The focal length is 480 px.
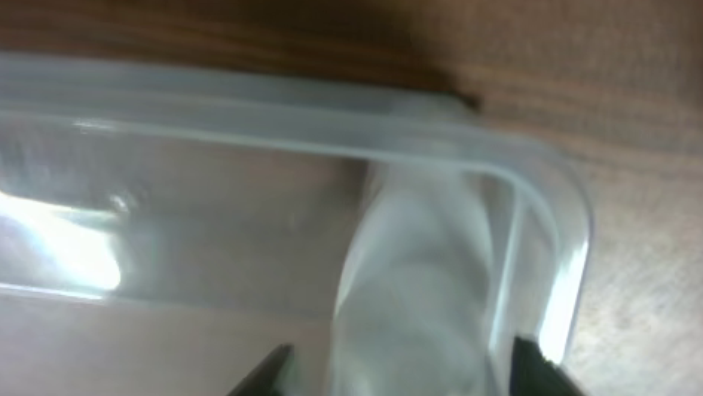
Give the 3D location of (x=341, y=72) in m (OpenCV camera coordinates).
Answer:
(-0.004, -0.048, 0.186)

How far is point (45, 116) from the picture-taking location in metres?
0.211

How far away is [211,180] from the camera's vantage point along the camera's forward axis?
0.211 meters

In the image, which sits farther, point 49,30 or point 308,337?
point 308,337

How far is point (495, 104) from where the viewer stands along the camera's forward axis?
0.181 meters

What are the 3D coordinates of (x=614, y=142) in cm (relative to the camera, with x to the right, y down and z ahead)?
(10.2, -2.2, 17.9)

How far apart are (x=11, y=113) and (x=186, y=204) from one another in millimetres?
82

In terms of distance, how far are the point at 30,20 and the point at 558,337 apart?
26.0 centimetres

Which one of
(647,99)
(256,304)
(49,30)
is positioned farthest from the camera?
(256,304)

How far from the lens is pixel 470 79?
0.588 ft

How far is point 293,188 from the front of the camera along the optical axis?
20.7 centimetres

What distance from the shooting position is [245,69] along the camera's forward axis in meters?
0.191

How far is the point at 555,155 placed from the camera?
185 millimetres

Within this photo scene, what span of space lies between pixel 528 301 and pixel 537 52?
0.108m

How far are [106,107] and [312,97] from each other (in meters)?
0.088

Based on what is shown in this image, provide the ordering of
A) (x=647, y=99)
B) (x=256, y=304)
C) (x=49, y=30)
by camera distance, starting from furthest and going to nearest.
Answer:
(x=256, y=304) > (x=49, y=30) > (x=647, y=99)

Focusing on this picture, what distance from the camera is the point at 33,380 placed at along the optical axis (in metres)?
0.275

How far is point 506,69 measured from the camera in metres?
0.176

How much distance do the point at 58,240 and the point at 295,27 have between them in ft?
0.502

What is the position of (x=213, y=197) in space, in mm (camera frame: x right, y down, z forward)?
(-60, 0, 214)

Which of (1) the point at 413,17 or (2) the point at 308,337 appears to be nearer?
(1) the point at 413,17

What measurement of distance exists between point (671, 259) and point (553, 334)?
0.196 ft

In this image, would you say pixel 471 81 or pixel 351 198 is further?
pixel 351 198
